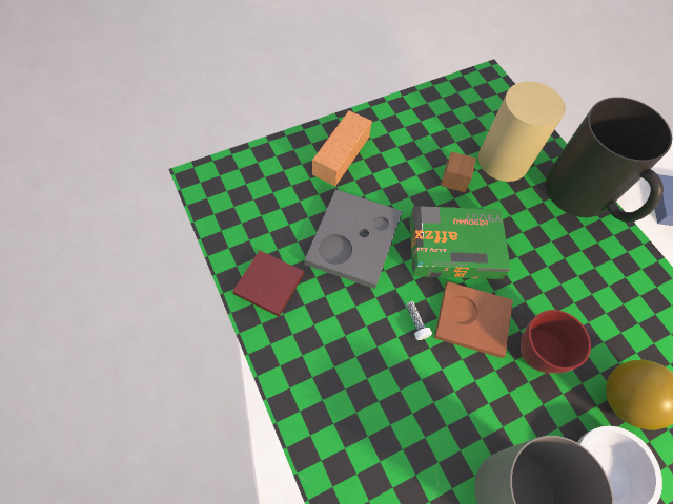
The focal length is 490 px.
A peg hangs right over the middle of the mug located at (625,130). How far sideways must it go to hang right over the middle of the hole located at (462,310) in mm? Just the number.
208
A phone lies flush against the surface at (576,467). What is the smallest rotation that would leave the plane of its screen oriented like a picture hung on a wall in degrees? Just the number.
1
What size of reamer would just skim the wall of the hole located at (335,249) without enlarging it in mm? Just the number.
34
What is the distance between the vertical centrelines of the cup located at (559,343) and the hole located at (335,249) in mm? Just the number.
215
